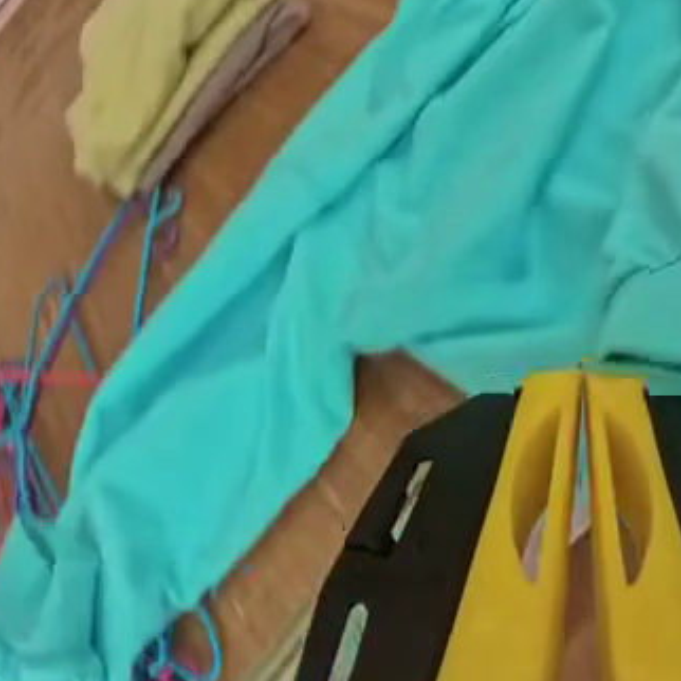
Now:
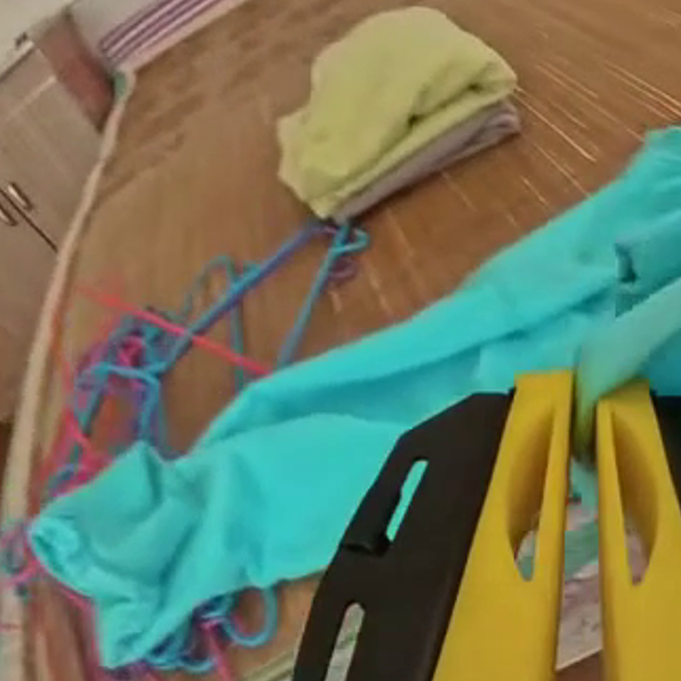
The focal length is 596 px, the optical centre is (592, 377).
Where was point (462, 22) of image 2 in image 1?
out of view
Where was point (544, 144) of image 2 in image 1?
[340, 24]
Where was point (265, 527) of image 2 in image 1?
[170, 542]
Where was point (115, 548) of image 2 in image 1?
[33, 638]
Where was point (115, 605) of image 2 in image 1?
out of view
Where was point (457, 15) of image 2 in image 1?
out of view
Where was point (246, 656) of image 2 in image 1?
out of view
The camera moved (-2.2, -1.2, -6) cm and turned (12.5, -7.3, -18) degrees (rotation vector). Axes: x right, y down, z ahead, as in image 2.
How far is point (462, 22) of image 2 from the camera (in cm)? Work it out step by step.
Same point in image 1: out of view, so can't triangulate
Estimated depth: about 84.4 cm
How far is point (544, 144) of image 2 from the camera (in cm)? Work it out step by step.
Same point in image 1: (340, 24)
Lens distortion: too large to triangulate
Estimated depth: about 58.2 cm
